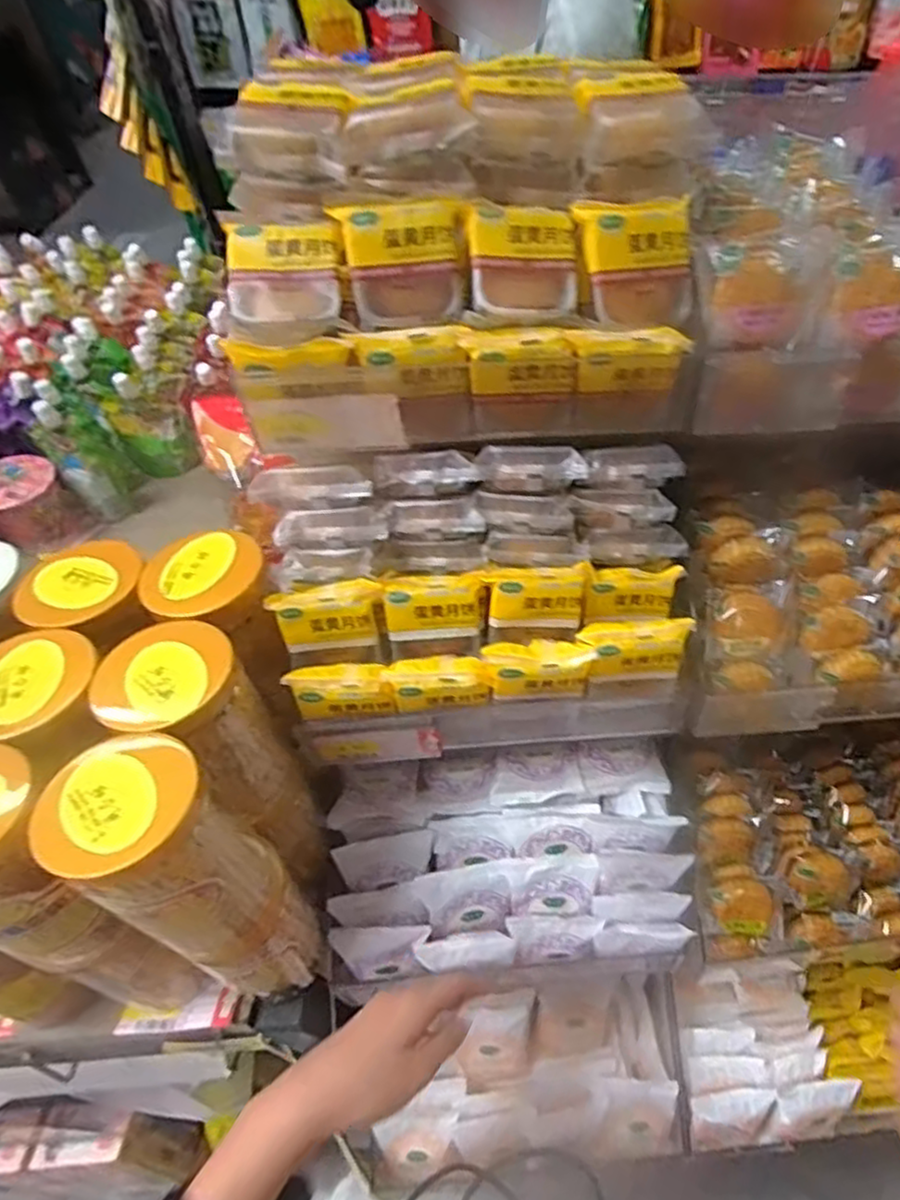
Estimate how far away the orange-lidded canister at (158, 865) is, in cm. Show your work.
Opposite edges: (53, 777), (319, 968)
Actual span ≈ 22.2 cm
Span in the image = sqrt((319 - 53)^2 + (968 - 777)^2) = 327 px
Focal length ≈ 680 px
Distance = focal length * actual span / span in the image = 680 * 22.2 / 327 = 46.2 cm
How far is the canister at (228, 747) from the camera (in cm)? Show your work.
Opposite edges: (95, 669), (326, 855)
Actual span ≈ 22.4 cm
Span in the image = sqrt((326 - 95)^2 + (855 - 669)^2) = 297 px
Distance = focal length * actual span / span in the image = 680 * 22.4 / 297 = 51.3 cm
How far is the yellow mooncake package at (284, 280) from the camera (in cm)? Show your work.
Opposite edges: (284, 224), (284, 340)
Actual span ≈ 7.0 cm
Span in the image = 340 - 224 = 116 px
Distance = focal length * actual span / span in the image = 680 * 7.0 / 116 = 41.0 cm
